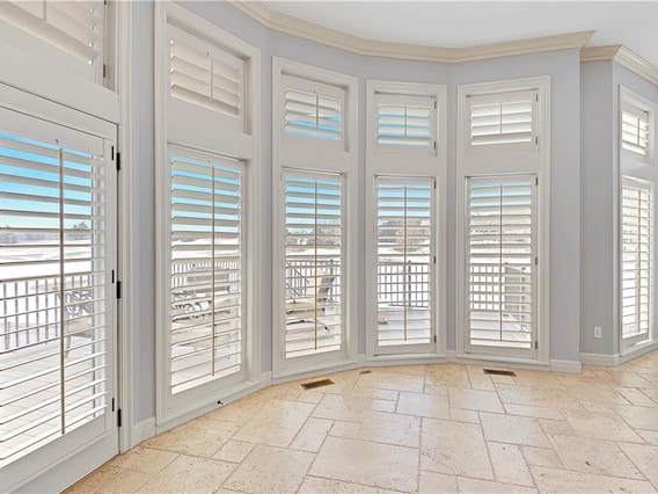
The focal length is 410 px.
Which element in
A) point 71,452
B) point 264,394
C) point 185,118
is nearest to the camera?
point 71,452

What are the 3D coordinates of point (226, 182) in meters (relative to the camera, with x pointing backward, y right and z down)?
(-3.21, -0.80, -0.50)

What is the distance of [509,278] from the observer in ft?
13.4

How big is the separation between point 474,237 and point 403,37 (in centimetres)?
208

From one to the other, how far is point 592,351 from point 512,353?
3.02 ft

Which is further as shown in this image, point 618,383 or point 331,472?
point 618,383

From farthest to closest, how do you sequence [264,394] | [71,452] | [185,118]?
1. [264,394]
2. [185,118]
3. [71,452]

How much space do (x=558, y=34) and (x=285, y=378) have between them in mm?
4113

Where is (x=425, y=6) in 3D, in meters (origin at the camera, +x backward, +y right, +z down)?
(-3.36, 0.81, -2.00)

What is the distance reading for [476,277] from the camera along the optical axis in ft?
13.6

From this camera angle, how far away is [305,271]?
3796mm

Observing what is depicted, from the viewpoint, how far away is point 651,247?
4.64 metres

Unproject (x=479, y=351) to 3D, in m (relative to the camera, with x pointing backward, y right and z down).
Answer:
(-4.19, 1.57, 1.09)

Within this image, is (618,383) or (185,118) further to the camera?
(618,383)

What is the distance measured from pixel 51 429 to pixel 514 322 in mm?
3802

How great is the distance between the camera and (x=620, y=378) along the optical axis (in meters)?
3.77

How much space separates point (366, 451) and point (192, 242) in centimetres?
184

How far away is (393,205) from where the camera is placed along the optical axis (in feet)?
13.6

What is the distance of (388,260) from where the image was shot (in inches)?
164

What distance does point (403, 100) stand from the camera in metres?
4.18

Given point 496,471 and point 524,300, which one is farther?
point 524,300

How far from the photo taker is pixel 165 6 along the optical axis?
2.72 metres

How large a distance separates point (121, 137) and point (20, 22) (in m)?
0.69
